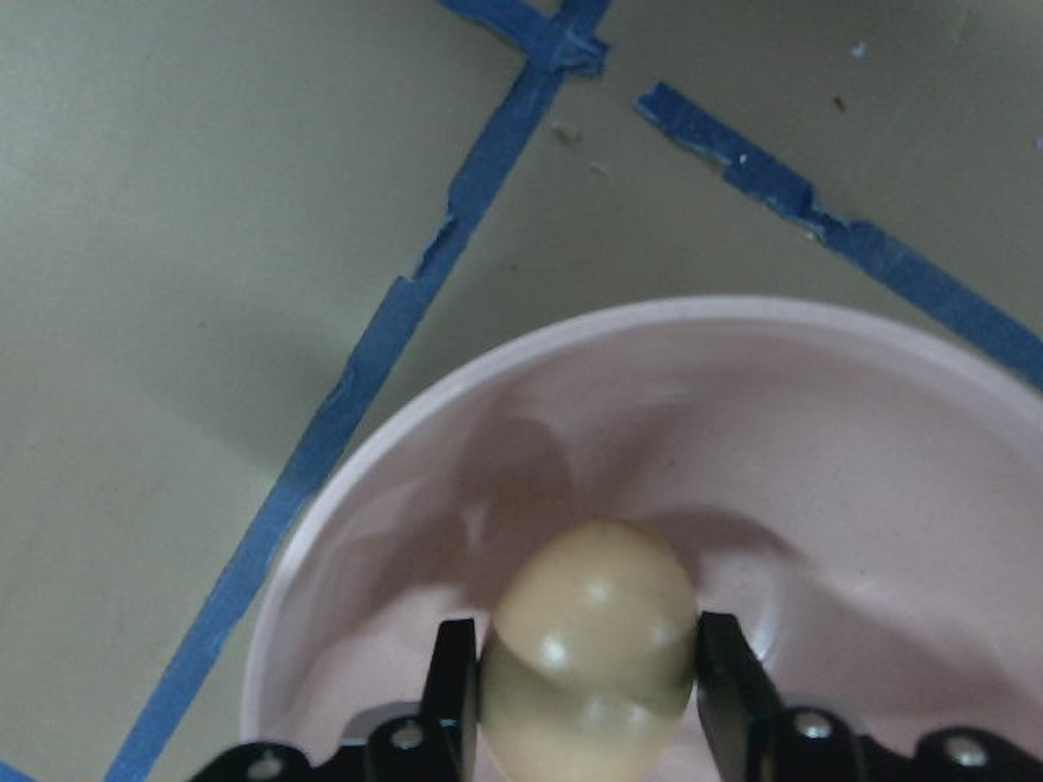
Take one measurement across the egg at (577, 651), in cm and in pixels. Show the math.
Actual size: about 4.2 cm
Edge pixels: (484, 651), (693, 651)
Size in pixels = 693 - 484 = 209 px
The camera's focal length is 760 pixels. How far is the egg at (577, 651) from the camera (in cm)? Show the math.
Distance from the camera = focal length * actual size / size in pixels = 760 * 4.2 / 209 = 15.3 cm
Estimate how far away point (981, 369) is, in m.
0.171
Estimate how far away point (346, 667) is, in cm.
15.4
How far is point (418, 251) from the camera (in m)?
0.176
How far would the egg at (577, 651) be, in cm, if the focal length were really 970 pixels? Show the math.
Distance from the camera = focal length * actual size / size in pixels = 970 * 4.2 / 209 = 19.5 cm
